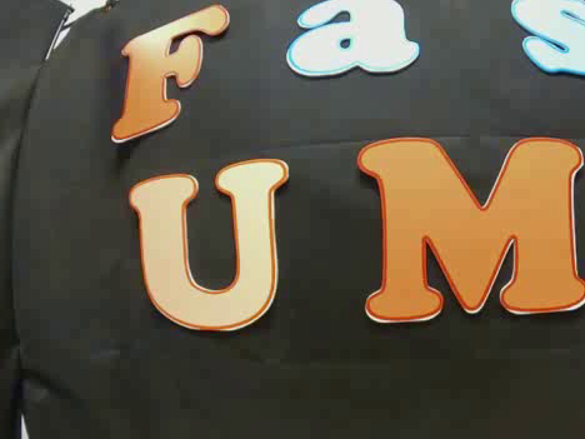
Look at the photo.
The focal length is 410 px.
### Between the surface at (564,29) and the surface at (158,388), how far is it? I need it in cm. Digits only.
111.7

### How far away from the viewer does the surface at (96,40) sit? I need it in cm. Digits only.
96.5

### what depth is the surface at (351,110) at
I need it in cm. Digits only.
67.0

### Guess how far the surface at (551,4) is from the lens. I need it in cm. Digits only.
61.1

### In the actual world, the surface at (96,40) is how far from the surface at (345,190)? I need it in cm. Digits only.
95.7

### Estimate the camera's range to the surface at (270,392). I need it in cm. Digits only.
56.7

